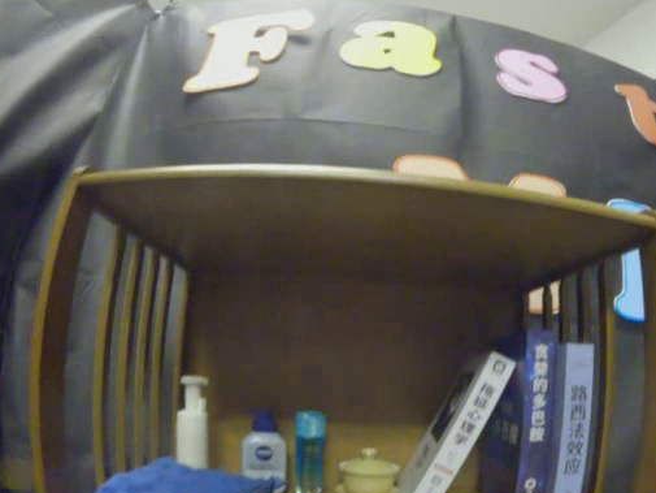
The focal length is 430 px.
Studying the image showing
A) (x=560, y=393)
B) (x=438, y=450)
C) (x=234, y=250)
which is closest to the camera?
(x=560, y=393)

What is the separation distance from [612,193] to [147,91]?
1.074 meters

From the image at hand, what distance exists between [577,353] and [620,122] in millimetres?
895

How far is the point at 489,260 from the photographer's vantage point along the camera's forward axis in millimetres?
504

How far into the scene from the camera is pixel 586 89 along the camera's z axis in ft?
3.085

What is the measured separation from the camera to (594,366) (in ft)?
1.201

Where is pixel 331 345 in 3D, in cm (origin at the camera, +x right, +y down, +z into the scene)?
(0.4, 16.8, 62.0)

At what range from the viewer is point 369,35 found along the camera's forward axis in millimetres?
972

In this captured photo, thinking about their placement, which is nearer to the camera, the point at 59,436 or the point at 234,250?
the point at 59,436

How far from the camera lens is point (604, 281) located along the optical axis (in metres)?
0.411

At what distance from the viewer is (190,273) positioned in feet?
2.110

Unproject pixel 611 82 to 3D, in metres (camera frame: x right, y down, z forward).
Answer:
(0.772, -0.630, 0.973)

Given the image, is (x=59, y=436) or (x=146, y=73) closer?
(x=59, y=436)

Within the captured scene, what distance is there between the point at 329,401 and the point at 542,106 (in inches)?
34.93

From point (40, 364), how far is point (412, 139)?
0.745 m

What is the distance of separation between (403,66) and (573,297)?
28.64 inches

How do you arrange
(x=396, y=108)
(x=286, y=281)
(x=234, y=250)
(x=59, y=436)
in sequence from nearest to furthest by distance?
(x=59, y=436) < (x=234, y=250) < (x=286, y=281) < (x=396, y=108)

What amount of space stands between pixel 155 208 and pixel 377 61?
737 mm

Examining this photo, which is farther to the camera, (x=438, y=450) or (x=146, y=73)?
(x=146, y=73)

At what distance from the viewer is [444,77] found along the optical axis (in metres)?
0.906

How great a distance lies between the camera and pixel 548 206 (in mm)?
343

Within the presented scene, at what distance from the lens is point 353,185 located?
1.170 ft

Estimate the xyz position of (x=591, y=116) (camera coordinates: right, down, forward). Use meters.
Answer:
(0.628, -0.429, 0.892)
